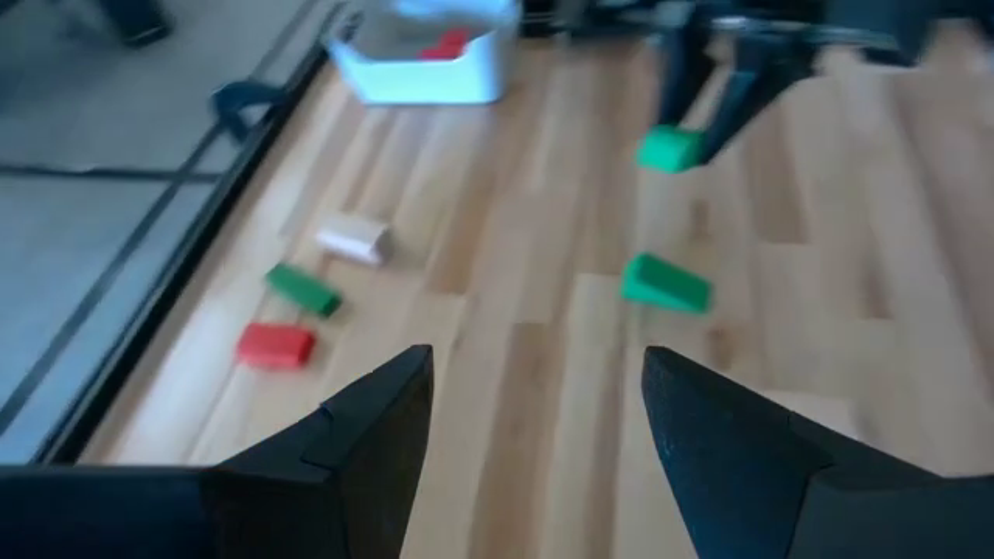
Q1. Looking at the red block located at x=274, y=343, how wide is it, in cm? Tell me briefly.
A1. Looks like 3.5 centimeters.

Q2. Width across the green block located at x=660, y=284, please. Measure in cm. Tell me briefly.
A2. 3.3 centimeters wide.

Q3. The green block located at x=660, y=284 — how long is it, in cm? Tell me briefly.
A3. Probably 6.6 centimeters.

